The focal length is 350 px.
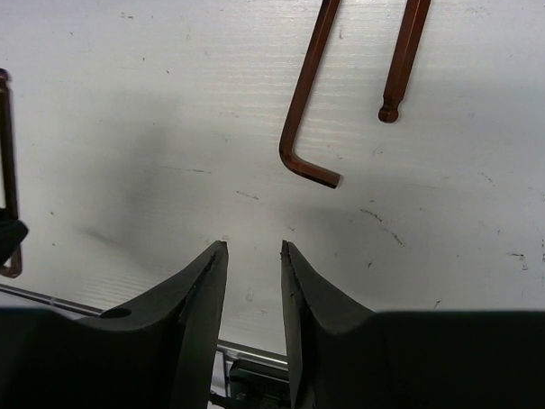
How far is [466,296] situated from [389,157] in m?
0.105

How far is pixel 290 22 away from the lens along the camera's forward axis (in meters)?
0.181

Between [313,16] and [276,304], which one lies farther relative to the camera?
[276,304]

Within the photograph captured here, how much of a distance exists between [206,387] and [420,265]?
0.161m

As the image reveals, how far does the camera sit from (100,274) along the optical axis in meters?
0.309

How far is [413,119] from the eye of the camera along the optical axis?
0.606ft

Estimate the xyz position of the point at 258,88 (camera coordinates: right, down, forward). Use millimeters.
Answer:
(-8, -65, 200)

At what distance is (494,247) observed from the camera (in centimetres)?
20.3

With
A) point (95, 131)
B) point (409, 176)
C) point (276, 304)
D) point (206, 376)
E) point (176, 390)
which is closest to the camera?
point (176, 390)

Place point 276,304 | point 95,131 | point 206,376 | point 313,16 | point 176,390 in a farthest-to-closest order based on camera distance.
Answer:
point 276,304
point 95,131
point 313,16
point 206,376
point 176,390

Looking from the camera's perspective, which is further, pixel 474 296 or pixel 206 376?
pixel 474 296

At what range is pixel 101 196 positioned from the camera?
26.8 centimetres

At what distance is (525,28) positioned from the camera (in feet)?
0.512

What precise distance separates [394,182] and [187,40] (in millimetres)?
142

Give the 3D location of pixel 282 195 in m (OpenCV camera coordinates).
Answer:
(0.006, -0.006, 0.225)

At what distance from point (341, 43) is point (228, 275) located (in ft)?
0.577

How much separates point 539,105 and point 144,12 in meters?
0.210

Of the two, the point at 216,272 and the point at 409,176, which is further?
the point at 409,176

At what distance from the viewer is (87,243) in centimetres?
29.6

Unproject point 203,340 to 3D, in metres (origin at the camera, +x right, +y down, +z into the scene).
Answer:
(-0.020, 0.039, 0.100)

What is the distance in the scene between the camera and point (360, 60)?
7.07 inches

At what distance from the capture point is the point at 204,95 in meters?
0.210

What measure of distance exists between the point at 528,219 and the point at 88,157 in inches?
11.16
